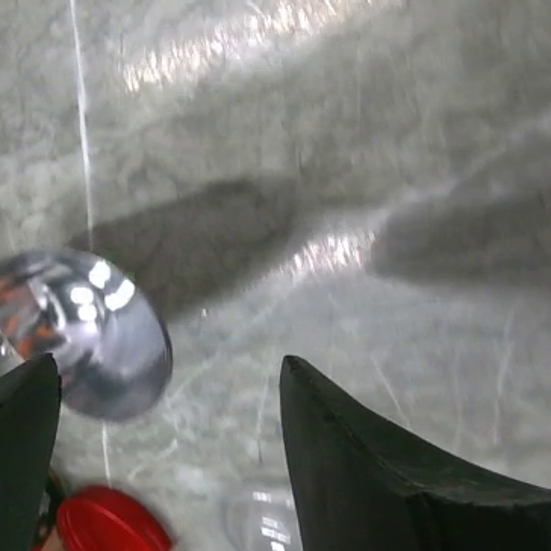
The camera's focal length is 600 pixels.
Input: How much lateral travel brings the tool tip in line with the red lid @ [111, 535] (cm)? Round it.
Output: 3 to the left
